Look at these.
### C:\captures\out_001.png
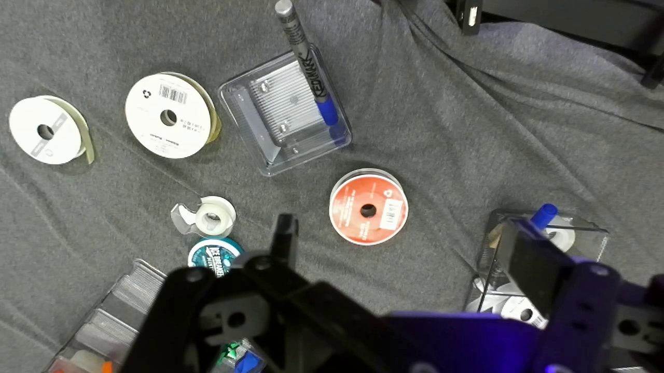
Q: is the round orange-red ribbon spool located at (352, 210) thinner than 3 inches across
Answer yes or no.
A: no
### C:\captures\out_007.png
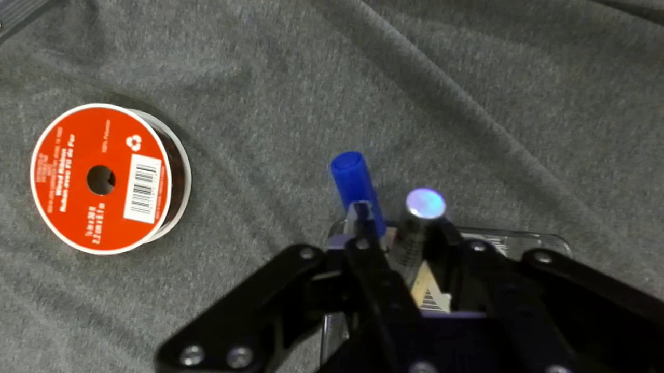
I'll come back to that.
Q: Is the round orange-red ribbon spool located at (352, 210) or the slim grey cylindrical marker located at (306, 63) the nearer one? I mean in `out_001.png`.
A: the slim grey cylindrical marker
